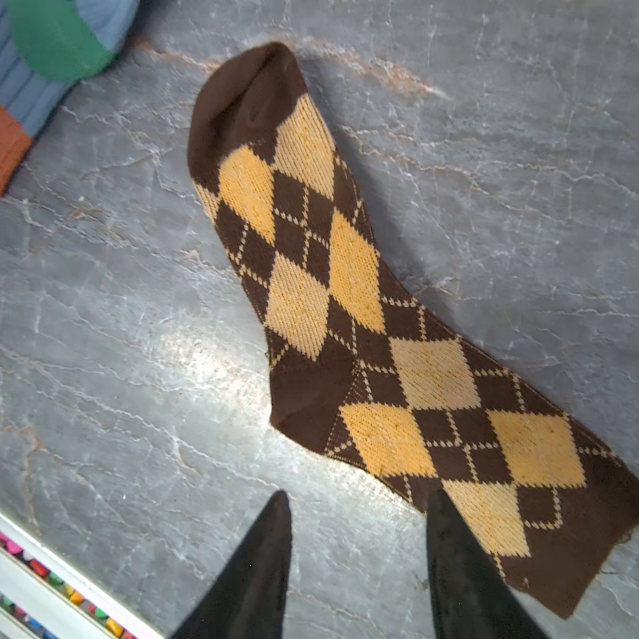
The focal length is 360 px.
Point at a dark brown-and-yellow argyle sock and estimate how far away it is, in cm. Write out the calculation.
Pixel: (390, 395)
Edge pixels: (191, 127), (578, 599)
Span in pixels = √((578 - 191)² + (599 - 127)²) = 610 px
True span ≈ 27.5 cm
Distance = focal length × true span / span in pixels = 360 × 27.5 / 610 = 16.2 cm
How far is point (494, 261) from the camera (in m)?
0.168
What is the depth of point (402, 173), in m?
0.172
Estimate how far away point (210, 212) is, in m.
0.178
